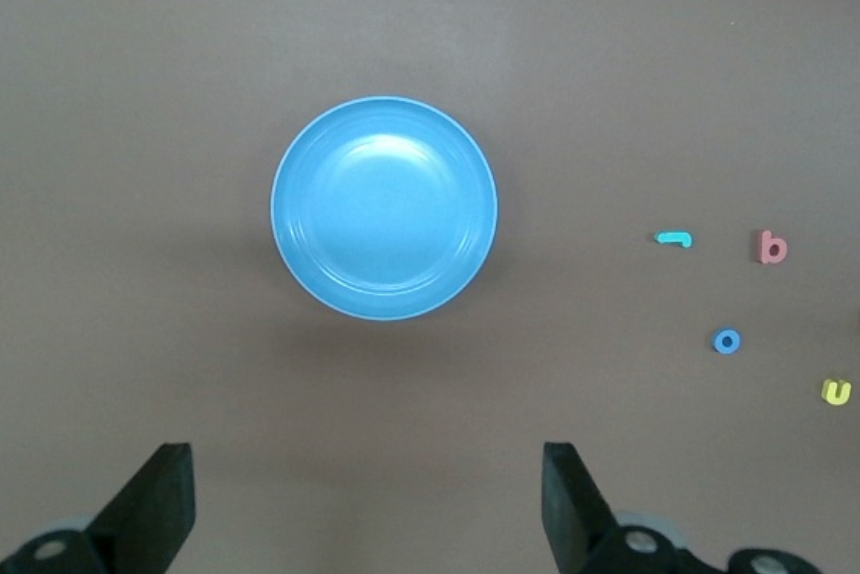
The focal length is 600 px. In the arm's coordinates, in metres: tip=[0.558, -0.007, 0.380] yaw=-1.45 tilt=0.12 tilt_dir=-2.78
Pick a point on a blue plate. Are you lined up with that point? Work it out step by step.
Blue plate: at (383, 205)
Where the gripper would land: (384, 216)
Error right in the picture ~ -0.001 m
Error up in the picture ~ 0.009 m
Picture right, in the arm's axes = (cos(yaw), sin(yaw)) = (cos(-1.45), sin(-1.45)) = (0.121, -0.993)
Picture up, in the arm's axes = (-sin(yaw), cos(yaw)) = (0.993, 0.121)
Move = error right * picture right + error up * picture up = -0.001 * (0.121, -0.993) + 0.009 * (0.993, 0.121) = (0.009, 0.002) m
Target = tip + move = (0.558, -0.007) + (0.009, 0.002) = (0.567, -0.005) m
Distance to move = sqrt(0.009**2 + 0.002**2) = 0.009 m
Lined up (within 0.02 m)? 0.009 < 0.02, so yes
